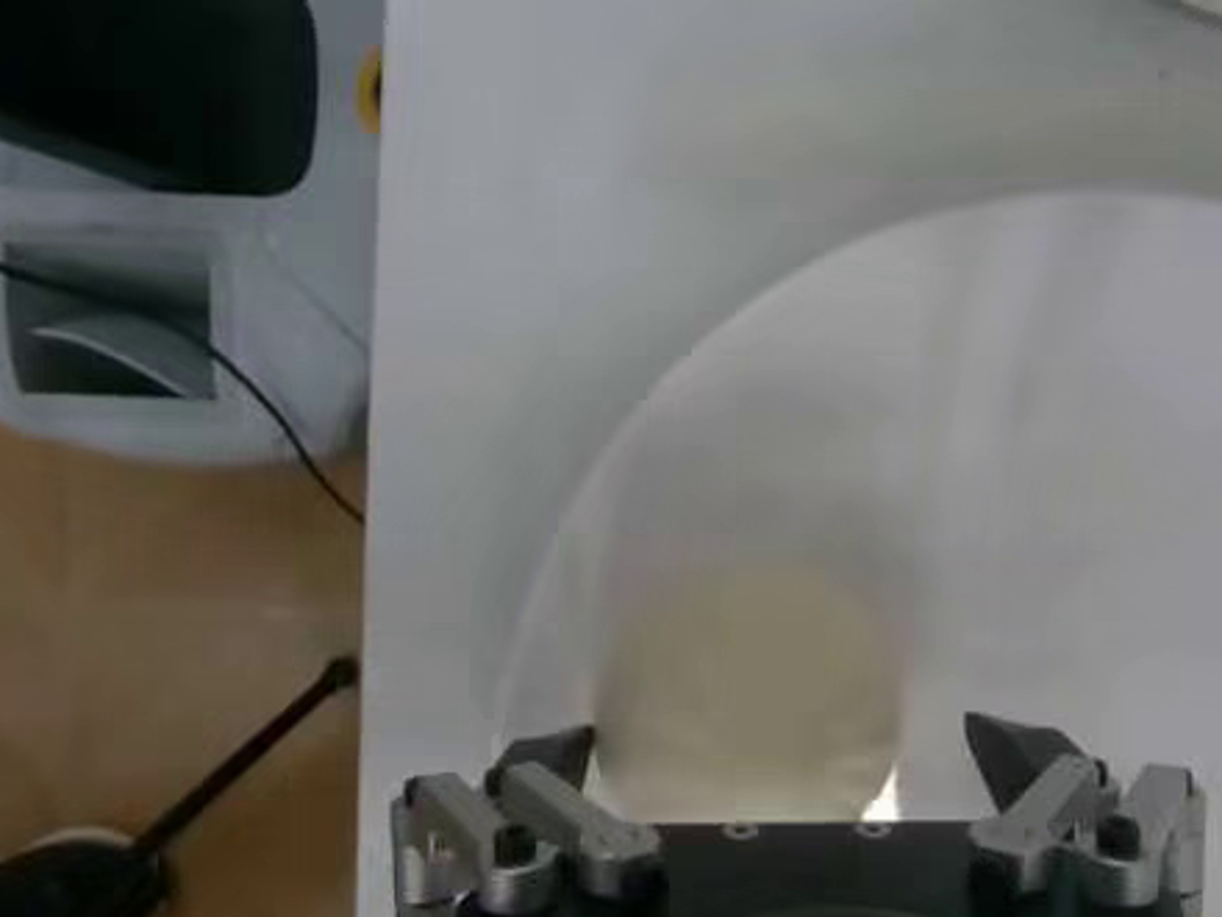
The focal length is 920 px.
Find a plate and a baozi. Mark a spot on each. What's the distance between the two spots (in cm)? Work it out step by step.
Plate: pixel (1181, 559), depth ≈ 24.9 cm
Baozi: pixel (751, 682), depth ≈ 24.8 cm
Offset across the image ≈ 12.2 cm
Depth offset = 24.9 − 24.8 = 0.1 cm
Distance = √(offset across the image² + depth offset²) = √(12.2² + 0.1²) = 12.2 cm
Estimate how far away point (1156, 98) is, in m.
0.254
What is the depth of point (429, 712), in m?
0.254
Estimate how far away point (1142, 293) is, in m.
0.234
